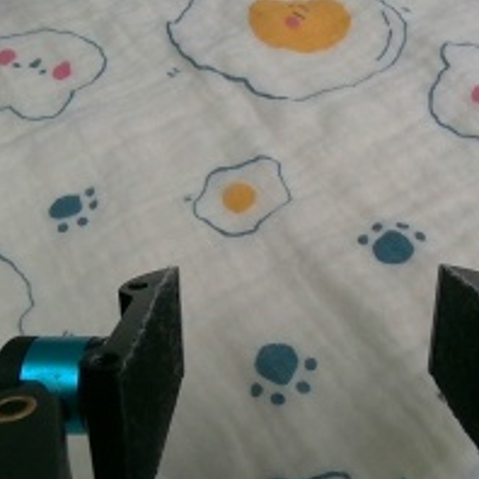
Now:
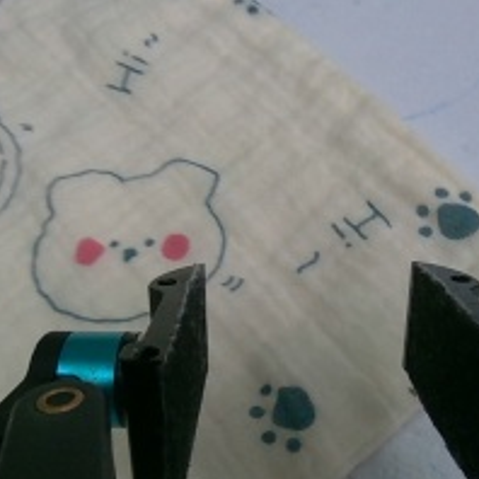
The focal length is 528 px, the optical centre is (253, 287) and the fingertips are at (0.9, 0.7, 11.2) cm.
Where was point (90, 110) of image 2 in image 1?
[458, 3]
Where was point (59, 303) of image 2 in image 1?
[459, 129]
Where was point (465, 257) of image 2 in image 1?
out of view
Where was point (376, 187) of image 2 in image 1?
out of view
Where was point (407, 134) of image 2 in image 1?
out of view
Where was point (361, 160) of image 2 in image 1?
out of view
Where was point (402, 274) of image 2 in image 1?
out of view
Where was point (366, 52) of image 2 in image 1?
out of view
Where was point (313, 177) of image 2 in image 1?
out of view
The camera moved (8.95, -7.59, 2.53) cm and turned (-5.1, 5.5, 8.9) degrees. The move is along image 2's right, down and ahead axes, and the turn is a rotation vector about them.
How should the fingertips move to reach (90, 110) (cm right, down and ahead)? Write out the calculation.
Match in image 1: (458, 3)
Lens distortion: small
Without the rotation = (458, 3) rotated by (5.1, -5.5, -8.9) degrees = (361, -77)
Parallax in x = 361 - 90 = 271 px
Pixels from centre = 361 - 253 = 108 px
Depth = (focal length × move right - pixels from centre × move ahead) / parallax = (528 × 8.95 - 108 × 2.53) / 271 = (4725.6 - 273.24) / 271 = 4452.36 / 271 = 16.4 cm
Right of the camera = (x - centre x) × depth / focal length = (90 - 253) × 16.4 / 528 = -5.1 cm
Down from the camera = (y - centre y) × depth / focal length = (110 - 287) × 16.4 / 528 = -5.5 cm
From the fingertips = (right, down, depth) - fingertips = (-5.1, -5.5, 16.4) - (0.9, 0.7, 11.2) = (-6.0, -6.2, 5.2) cm
Between the fingers? no
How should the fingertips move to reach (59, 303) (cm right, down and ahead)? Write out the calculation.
Match in image 1: (459, 129)
Lens distortion: small
Without the rotation = (459, 129) rotated by (5.1, -5.5, -8.9) degrees = (378, 55)
Parallax in x = 378 - 59 = 319 px
Pixels from centre = 378 - 253 = 125 px
Depth = (focal length × move right - pixels from centre × move ahead) / parallax = (528 × 8.95 - 125 × 2.53) / 319 = (4725.6 - 316.25) / 319 = 4409.35 / 319 = 13.8 cm
Right of the camera = (x - centre x) × depth / focal length = (59 - 253) × 13.8 / 528 = -5.1 cm
Down from the camera = (y - centre y) × depth / focal length = (303 - 287) × 13.8 / 528 = 0.4 cm
From the fingertips = (right, down, depth) - fingertips = (-5.1, 0.4, 13.8) - (0.9, 0.7, 11.2) = (-6.0, -0.3, 2.6) cm
Between the fingers? no
